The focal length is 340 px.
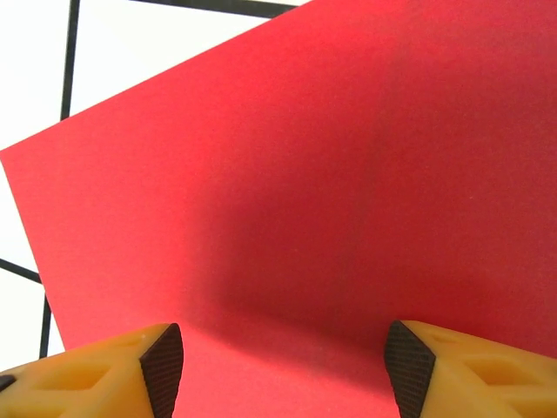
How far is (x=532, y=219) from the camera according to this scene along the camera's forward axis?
0.262 feet

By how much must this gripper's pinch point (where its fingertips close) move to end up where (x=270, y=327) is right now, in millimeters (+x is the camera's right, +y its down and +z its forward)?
(-4, 0, 10)

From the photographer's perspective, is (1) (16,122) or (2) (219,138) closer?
(2) (219,138)

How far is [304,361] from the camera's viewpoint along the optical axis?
101 mm

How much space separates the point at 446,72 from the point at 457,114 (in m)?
0.010

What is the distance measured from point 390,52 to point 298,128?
0.029 meters

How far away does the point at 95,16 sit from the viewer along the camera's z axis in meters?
0.105

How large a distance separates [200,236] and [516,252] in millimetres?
84

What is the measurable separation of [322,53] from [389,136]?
2.7cm

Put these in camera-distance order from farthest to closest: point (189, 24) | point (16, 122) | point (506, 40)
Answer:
point (16, 122)
point (189, 24)
point (506, 40)

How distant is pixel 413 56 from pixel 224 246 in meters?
0.071

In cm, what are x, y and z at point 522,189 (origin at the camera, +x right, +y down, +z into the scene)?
(5.7, -0.5, 8.0)

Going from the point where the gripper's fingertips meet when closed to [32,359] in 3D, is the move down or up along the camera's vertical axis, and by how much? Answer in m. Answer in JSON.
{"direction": "down", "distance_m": 0.023}

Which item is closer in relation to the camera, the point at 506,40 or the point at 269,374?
the point at 506,40

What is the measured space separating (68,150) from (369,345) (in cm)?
11.4

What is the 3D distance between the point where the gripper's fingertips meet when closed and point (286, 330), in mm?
8

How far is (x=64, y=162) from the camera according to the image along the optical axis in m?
0.116

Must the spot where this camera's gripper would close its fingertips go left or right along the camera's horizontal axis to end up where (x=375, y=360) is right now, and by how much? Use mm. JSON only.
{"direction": "right", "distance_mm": 25}

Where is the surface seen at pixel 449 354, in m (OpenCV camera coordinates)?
(0.035, 0.029, 0.069)

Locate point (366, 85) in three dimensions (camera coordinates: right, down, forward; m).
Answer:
(0.022, -0.032, 0.086)

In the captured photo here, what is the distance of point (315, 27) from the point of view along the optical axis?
0.087 meters

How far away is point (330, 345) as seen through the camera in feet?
0.323

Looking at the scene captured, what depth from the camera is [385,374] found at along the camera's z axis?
0.095 meters

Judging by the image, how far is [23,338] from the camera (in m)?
0.134

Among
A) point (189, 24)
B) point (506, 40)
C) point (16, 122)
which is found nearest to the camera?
point (506, 40)

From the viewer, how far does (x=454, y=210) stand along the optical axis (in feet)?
0.277

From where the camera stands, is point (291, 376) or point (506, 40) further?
point (291, 376)
